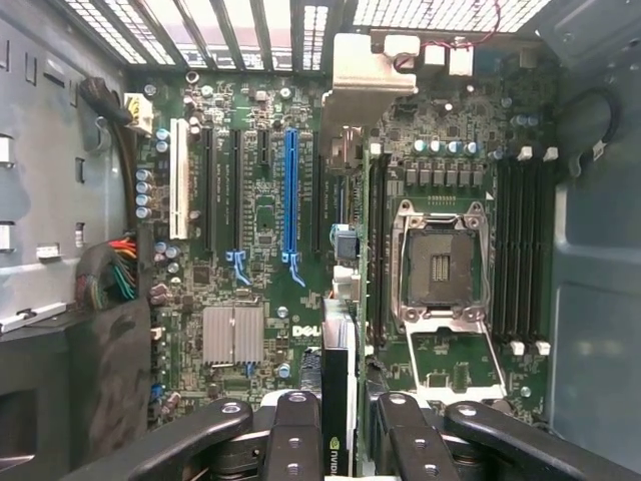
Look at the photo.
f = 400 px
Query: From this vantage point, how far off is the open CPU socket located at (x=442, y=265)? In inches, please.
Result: 12.0 in or so.
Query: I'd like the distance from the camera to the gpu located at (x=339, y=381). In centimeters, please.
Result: It's about 12.5 cm away.
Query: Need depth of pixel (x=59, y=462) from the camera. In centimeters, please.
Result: Around 18.1 cm.
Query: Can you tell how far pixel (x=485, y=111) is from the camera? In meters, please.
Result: Looks like 0.303 m.
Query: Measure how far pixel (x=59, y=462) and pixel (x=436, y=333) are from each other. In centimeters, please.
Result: Straight line: 24.9 cm.
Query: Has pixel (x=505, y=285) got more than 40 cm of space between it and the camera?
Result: no
